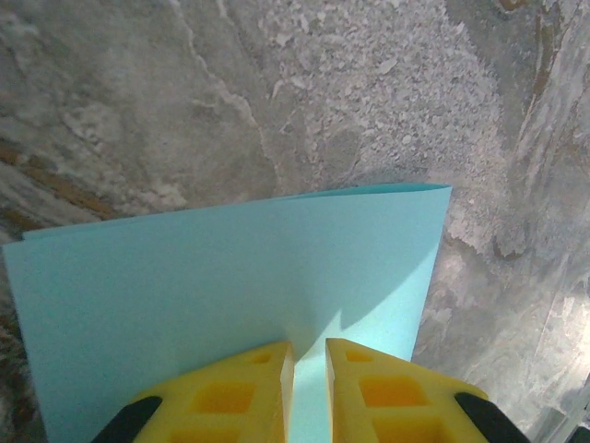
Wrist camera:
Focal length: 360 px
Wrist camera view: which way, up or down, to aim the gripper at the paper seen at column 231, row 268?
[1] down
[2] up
2
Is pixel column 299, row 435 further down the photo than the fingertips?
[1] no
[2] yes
2
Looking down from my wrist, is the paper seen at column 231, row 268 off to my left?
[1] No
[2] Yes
2
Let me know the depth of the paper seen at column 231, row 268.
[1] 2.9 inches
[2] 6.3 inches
1
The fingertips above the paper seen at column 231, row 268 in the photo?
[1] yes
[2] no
2
